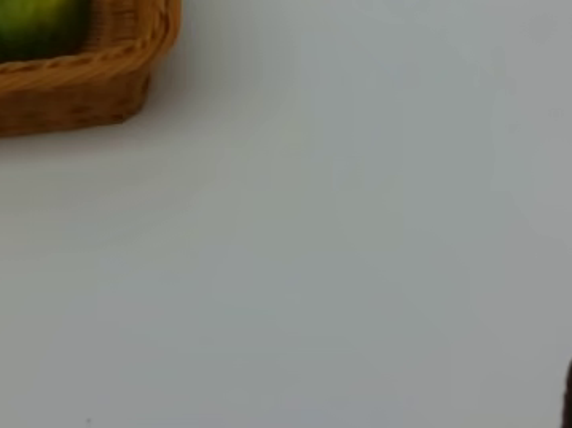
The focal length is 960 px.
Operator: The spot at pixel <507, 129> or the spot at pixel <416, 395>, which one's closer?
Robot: the spot at pixel <416, 395>
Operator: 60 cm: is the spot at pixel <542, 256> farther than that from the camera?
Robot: no
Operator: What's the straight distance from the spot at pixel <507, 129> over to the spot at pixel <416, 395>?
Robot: 17.1 cm
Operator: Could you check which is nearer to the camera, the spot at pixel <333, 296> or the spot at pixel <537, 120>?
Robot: the spot at pixel <333, 296>
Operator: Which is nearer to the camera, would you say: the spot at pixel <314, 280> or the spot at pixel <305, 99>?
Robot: the spot at pixel <314, 280>
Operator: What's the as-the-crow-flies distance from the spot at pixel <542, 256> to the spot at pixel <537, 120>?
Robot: 9.3 cm
